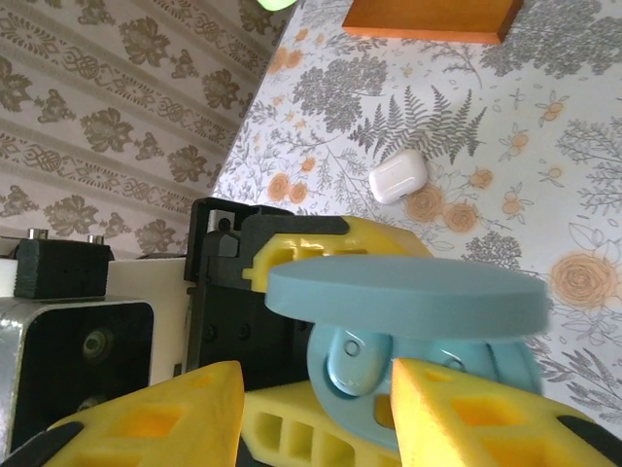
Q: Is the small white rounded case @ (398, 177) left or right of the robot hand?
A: right
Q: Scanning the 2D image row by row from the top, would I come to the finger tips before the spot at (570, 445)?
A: yes
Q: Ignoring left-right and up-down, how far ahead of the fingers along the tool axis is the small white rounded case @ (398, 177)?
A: approx. 29.6 centimetres
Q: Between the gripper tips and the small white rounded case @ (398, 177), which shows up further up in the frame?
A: the small white rounded case @ (398, 177)
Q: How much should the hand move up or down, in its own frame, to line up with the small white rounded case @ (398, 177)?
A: down 3.8 centimetres
